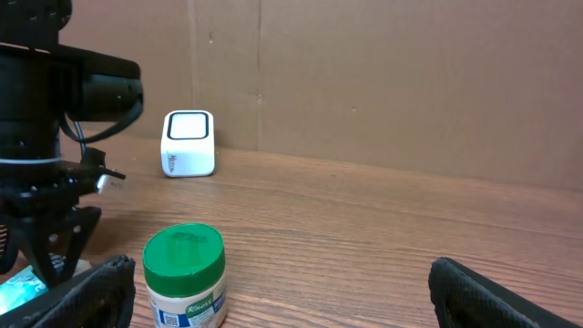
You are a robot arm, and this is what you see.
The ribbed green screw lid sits 7 in from the gripper's fingertips.
